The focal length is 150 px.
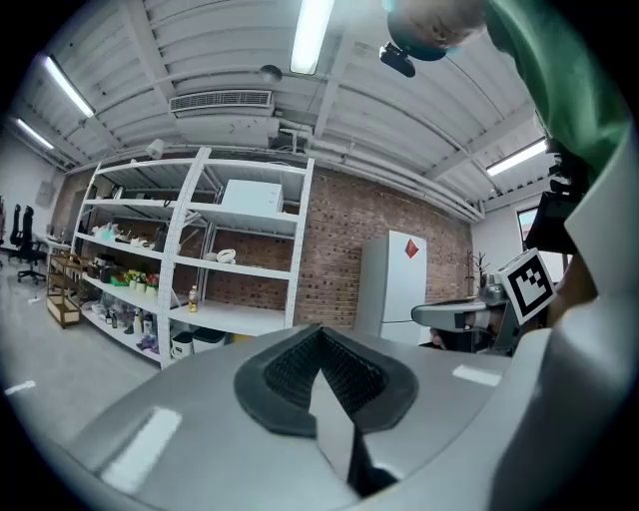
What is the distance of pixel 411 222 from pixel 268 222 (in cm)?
212.4

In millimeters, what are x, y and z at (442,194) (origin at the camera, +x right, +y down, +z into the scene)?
(2121, -1014, 2013)

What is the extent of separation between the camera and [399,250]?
50.76 inches

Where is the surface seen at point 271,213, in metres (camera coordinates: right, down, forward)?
(-0.329, -0.291, 1.025)

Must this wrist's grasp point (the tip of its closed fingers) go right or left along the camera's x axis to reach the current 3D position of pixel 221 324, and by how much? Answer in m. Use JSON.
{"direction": "left", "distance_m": 0.665}

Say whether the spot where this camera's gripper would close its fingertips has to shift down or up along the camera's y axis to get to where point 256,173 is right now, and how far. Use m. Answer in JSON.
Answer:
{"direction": "up", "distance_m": 0.751}

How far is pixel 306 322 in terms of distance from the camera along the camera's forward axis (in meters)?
1.625

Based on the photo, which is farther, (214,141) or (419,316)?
(214,141)

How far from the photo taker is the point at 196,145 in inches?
55.74

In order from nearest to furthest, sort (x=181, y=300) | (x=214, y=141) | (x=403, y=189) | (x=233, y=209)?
(x=233, y=209) < (x=181, y=300) < (x=214, y=141) < (x=403, y=189)

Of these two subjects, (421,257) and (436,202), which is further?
(436,202)

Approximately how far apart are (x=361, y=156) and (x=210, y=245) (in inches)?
78.85

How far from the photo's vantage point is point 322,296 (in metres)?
1.698

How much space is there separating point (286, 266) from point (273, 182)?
2.906 ft

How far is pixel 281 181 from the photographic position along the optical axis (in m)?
1.268

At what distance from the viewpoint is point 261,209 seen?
1052 mm

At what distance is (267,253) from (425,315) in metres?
1.605

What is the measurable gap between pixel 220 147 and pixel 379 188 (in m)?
2.282

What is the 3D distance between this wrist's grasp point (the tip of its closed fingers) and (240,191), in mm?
1239

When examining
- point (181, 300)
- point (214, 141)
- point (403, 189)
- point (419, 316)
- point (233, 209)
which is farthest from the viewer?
point (403, 189)

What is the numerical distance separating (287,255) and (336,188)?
1103 millimetres

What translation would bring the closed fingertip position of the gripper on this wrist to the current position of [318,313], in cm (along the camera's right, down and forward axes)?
(0.0, 63.9, 155.1)

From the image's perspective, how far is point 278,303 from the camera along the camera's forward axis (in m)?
1.578

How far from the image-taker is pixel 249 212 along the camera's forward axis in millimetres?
997

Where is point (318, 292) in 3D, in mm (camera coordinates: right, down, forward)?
(8, 449, 1692)

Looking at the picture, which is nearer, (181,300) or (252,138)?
(181,300)

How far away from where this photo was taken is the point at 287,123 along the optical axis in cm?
137.9
